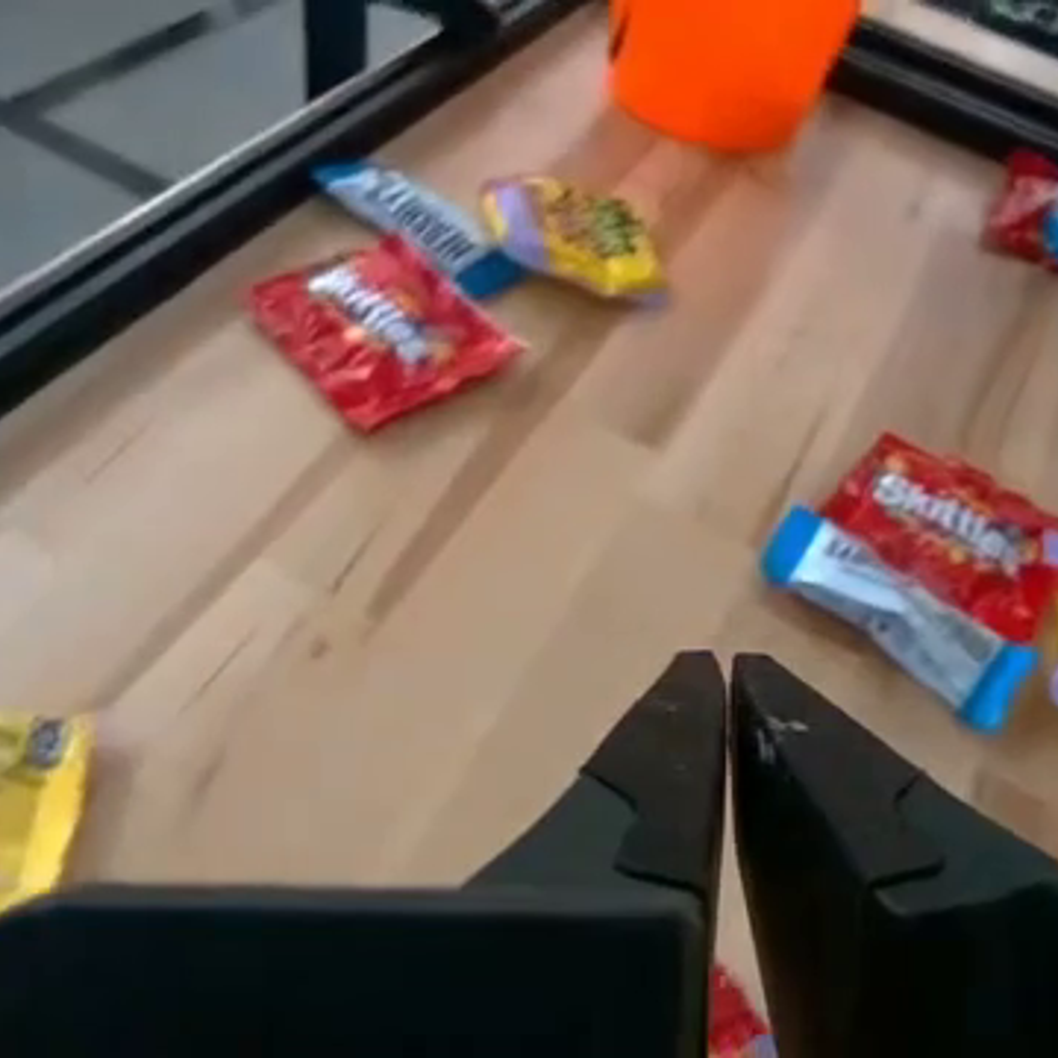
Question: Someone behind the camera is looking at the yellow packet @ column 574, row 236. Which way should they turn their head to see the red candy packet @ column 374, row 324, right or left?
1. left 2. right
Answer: 1

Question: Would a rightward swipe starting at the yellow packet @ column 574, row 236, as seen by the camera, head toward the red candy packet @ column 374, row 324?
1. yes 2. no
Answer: 2

